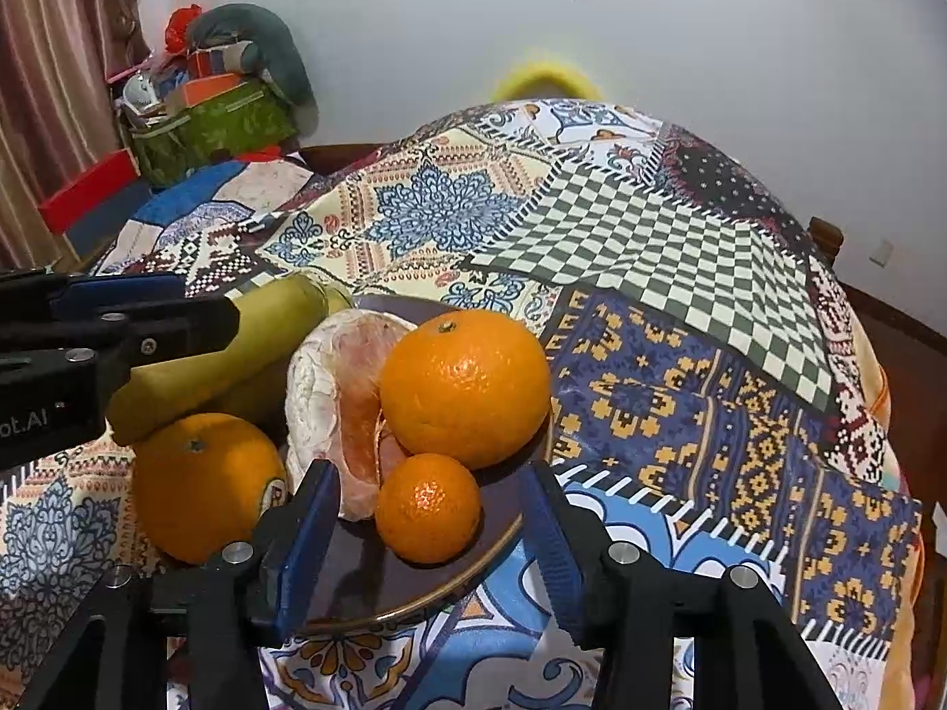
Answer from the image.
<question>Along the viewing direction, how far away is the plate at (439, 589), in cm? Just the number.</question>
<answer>12</answer>
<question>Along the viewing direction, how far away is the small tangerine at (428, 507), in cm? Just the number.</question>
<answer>13</answer>
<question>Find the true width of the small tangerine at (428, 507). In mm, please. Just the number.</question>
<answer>36</answer>
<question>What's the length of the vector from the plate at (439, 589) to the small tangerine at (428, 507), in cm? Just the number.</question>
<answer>3</answer>
